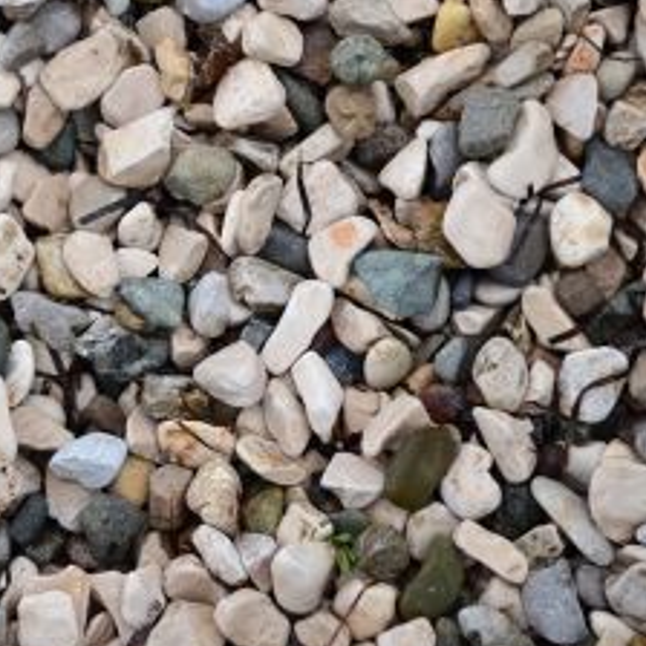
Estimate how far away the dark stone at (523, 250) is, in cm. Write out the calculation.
Opposite edges: (546, 216), (501, 284)
Actual size ≈ 2.4 cm
Size in the image = √((546 − 501)² + (284 − 216)²) = 82 px
Focal length ≈ 3680 px
Distance from the camera = focal length × actual size ÷ size in the image = 3680 × 2.4 ÷ 82 = 107.7 cm
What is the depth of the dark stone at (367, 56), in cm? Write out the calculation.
Opposite edges: (329, 63), (397, 63)
Actual size ≈ 2.0 cm
Size in the image = 397 − 329 = 68 px
Distance from the camera = focal length × actual size ÷ size in the image = 3680 × 2.0 ÷ 68 = 108.2 cm
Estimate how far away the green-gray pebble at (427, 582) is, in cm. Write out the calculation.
Opposite edges: (451, 539), (404, 618)
Actual size ≈ 2.6 cm
Size in the image = √((451 − 404)² + (618 − 539)²) = 92 px
Distance from the camera = focal length × actual size ÷ size in the image = 3680 × 2.6 ÷ 92 = 104.0 cm
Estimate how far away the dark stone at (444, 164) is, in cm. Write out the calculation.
Opposite edges: (446, 121), (444, 197)
Actual size ≈ 2.2 cm
Size in the image = √((446 − 444)² + (197 − 121)²) = 76 px
Distance from the camera = focal length × actual size ÷ size in the image = 3680 × 2.2 ÷ 76 = 106.5 cm
